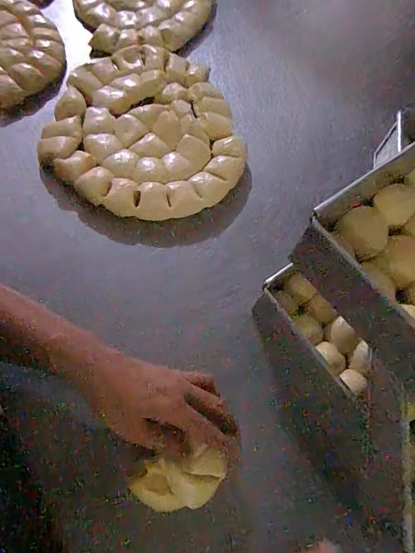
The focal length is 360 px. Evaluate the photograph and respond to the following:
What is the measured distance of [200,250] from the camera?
0.44 meters

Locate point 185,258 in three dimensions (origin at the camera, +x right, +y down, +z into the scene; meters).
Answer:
(-0.028, -0.023, 0.440)

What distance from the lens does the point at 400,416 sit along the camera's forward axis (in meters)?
0.32

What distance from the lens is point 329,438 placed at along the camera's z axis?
33.9cm

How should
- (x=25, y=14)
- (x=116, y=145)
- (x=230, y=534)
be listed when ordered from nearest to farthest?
(x=230, y=534)
(x=116, y=145)
(x=25, y=14)

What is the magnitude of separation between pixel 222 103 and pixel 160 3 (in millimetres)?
268

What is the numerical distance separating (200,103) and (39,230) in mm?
293

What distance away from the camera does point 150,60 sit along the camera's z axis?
1.794ft

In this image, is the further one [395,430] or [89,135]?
[89,135]

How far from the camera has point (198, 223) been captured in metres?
0.46

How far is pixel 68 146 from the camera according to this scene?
0.46 metres

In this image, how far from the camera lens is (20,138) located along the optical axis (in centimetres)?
47.7

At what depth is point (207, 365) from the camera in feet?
1.26

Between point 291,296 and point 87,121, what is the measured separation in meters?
0.36

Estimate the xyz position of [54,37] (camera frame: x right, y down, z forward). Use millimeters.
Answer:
(-241, -374, 549)

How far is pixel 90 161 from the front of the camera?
45.6 centimetres

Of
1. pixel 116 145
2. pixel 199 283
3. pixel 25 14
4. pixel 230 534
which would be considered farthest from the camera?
pixel 25 14

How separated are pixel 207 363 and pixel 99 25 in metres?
0.58

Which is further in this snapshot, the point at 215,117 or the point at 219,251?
the point at 215,117

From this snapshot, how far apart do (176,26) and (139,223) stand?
14.83 inches

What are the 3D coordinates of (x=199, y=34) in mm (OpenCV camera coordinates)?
(-15, -409, 612)

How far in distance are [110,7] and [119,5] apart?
0.056 ft
